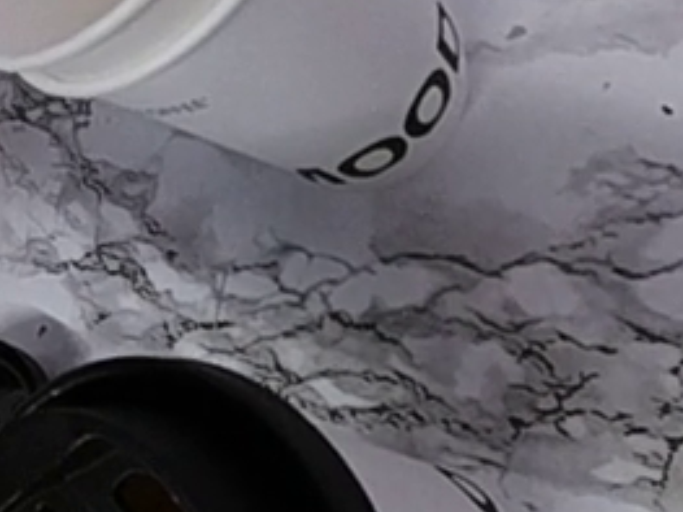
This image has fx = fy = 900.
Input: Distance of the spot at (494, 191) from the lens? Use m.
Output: 0.245
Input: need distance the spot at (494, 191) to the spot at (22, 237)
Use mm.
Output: 197
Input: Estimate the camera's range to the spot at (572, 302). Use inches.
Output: 8.9
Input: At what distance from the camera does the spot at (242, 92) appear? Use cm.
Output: 18.8
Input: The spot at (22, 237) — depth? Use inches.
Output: 13.6
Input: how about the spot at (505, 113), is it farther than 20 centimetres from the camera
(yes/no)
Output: yes
